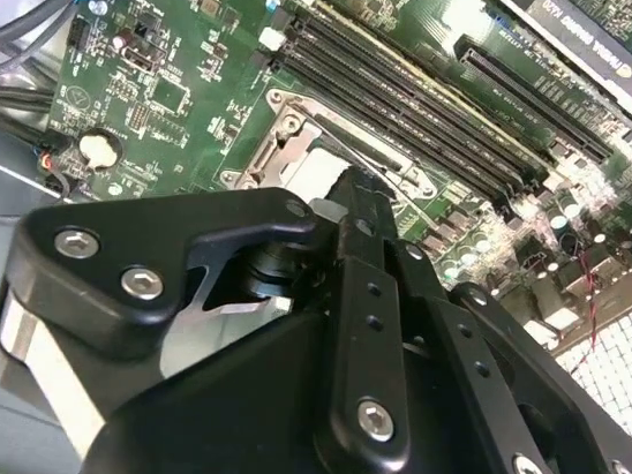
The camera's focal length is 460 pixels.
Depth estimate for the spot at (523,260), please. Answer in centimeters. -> It's 25.9 cm away.
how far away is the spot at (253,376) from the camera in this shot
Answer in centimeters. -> The camera is 6.9 cm from the spot at (253,376).
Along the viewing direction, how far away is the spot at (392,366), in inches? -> That's 2.9 in.
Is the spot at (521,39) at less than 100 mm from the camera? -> no
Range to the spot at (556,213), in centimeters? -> Roughly 23.8 cm from the viewpoint.
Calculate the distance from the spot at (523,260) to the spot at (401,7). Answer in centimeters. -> Best guess: 15.5 cm.
